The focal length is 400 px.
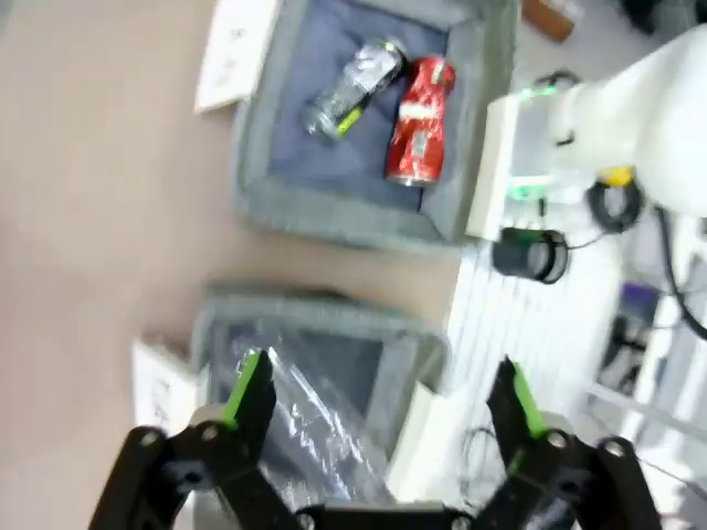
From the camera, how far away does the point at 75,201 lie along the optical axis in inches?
12.97

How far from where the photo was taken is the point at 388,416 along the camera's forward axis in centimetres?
42.5

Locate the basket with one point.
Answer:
(365, 226)

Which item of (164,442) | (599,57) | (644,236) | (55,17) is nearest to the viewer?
(164,442)

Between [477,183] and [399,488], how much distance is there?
12.22 inches

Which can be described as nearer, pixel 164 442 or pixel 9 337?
pixel 164 442

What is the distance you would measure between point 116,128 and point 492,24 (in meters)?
0.40

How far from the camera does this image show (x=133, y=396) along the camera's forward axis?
366 mm

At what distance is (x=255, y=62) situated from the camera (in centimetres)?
26.4

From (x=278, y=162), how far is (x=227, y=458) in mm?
318

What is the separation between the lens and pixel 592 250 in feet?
2.22

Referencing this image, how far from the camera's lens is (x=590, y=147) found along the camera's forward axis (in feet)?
1.32

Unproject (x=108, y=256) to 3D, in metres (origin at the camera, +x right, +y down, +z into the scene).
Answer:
(-0.242, -0.014, 0.345)

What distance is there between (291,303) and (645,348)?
0.73 meters

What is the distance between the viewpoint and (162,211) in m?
0.35

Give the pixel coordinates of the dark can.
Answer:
[354,86]

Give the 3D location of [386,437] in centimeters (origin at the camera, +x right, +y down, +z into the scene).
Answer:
(3.7, 18.8, 42.6)

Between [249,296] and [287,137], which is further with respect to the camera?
[287,137]

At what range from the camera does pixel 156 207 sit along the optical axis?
35.3cm
